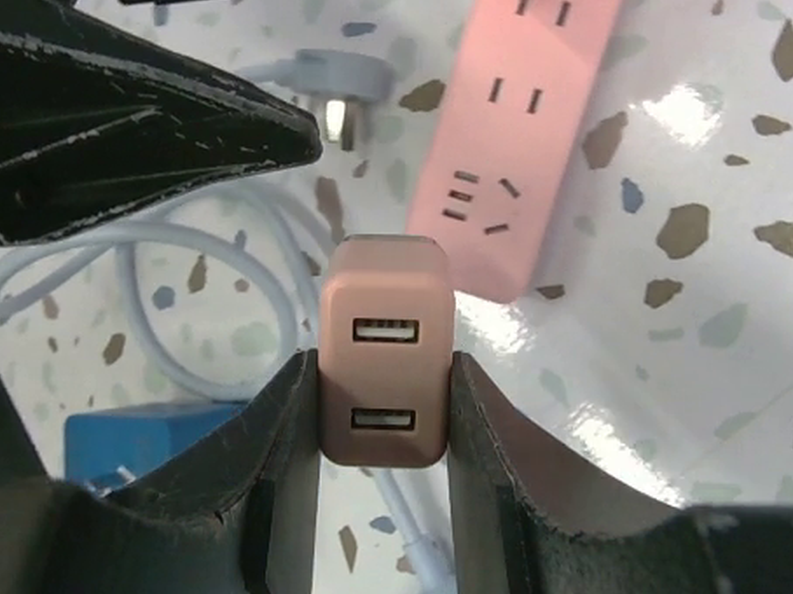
<question>After turning the image a quarter turn counterclockwise, would the adapter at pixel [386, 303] sit below or above the pink power strip?
a. below b. above</question>
<answer>a.</answer>
<question>If someone who confuses left with right were asked to point at the object on the left here, which would they point at, the pink power strip or the adapter?
a. the adapter b. the pink power strip</question>
<answer>b.</answer>
<question>Dragging both straight at the camera, does the pink power strip reach it before the adapter?
a. no b. yes</question>
<answer>a.</answer>
<question>If someone said the adapter is nearer the camera than the pink power strip, would they be wrong or right?
a. wrong b. right</question>
<answer>b.</answer>
<question>Would the pink power strip have a smaller row number than the adapter in an image array where row 0 is the top?
a. yes b. no</question>
<answer>a.</answer>
